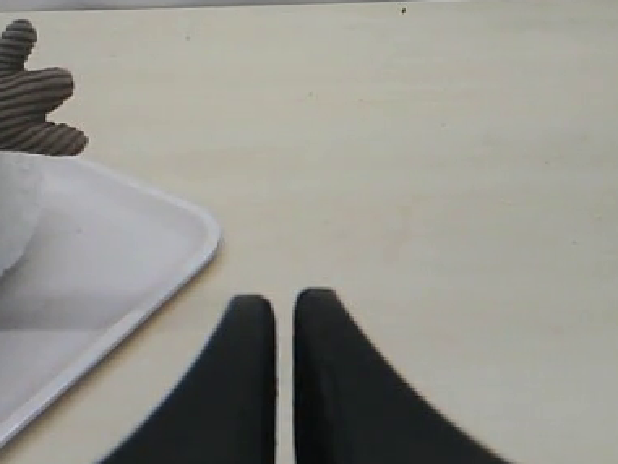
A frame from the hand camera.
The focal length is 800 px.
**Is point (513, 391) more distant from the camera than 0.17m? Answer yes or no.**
yes

